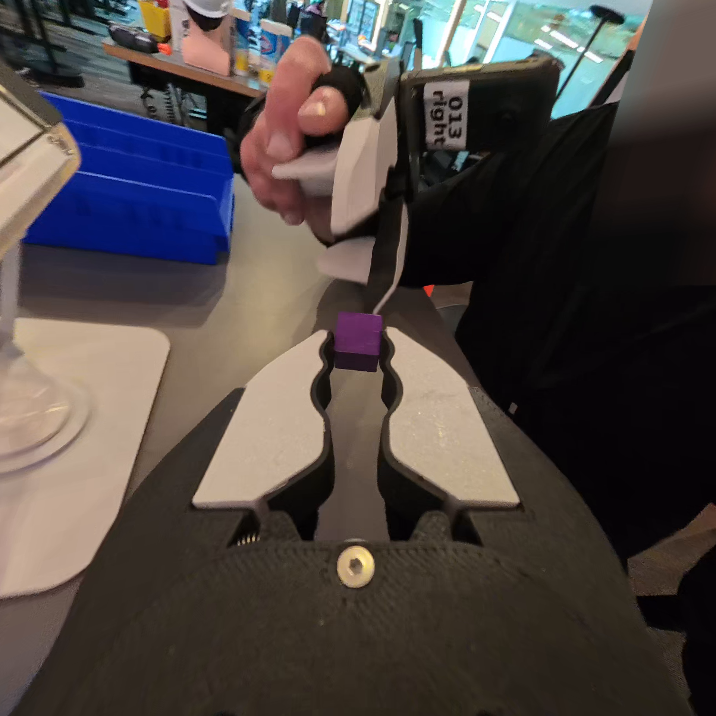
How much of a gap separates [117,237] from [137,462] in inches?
11.34

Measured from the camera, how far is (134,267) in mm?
383

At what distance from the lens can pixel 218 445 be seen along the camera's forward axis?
0.243 ft

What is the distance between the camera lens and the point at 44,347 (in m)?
0.281

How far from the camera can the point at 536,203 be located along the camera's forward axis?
0.362 meters

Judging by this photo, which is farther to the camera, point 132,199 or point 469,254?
point 469,254

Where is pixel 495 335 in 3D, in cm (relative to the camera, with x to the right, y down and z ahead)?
(19.0, -3.1, 41.5)

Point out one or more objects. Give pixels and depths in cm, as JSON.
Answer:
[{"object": "purple cube", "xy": [357, 341], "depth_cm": 12.9}, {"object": "grey table", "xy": [248, 310], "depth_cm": 39.2}, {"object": "blue box", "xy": [135, 186], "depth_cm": 32.3}]

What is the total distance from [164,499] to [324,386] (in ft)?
0.168

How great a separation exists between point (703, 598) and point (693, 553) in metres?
1.556

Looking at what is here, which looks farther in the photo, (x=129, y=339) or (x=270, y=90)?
(x=129, y=339)

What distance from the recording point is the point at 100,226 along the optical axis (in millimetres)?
355

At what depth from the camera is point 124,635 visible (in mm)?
42

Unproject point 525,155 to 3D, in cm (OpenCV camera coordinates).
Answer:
(20.6, -24.9, 36.8)

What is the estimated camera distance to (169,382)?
0.975ft

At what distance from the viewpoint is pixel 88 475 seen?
0.228 metres

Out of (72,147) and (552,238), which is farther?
(552,238)

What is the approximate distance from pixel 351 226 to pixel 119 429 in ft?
0.863
